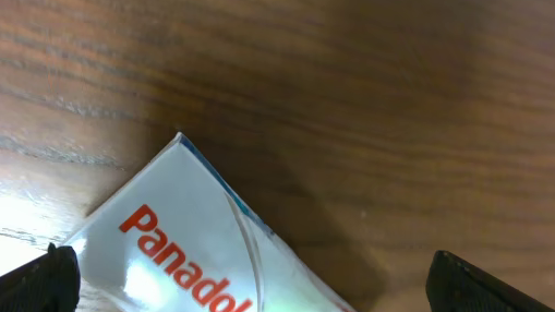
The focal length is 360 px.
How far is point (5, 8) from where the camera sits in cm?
10.7

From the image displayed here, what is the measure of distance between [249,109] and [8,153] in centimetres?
8.6

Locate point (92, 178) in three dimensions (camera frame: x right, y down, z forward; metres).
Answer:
(-0.067, 0.008, 0.123)

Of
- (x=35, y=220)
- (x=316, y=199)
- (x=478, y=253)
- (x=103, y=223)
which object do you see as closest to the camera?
(x=103, y=223)

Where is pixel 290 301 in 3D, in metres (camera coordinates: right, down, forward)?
(0.004, 0.047, 0.115)

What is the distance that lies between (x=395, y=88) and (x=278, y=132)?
5.4 cm

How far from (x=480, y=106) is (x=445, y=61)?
1.10 inches

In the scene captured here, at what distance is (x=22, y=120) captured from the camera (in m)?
0.114

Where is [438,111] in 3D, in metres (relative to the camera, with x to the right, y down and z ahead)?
(0.071, -0.020, 0.160)

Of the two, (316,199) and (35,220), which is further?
(316,199)

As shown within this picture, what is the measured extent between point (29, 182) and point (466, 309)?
0.136m

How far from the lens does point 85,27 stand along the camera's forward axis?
4.51 inches

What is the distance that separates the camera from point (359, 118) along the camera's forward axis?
149 millimetres

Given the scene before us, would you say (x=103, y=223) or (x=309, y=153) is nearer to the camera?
(x=103, y=223)

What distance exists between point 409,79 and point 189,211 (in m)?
0.108

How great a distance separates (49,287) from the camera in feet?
0.261

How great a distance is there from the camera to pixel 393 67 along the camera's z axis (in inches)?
5.90

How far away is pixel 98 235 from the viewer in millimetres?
98

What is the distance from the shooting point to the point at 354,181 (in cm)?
15.3

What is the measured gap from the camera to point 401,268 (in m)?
0.168

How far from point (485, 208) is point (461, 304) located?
0.357ft

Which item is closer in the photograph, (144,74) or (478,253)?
(144,74)

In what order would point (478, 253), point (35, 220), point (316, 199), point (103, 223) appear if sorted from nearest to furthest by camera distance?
1. point (103, 223)
2. point (35, 220)
3. point (316, 199)
4. point (478, 253)
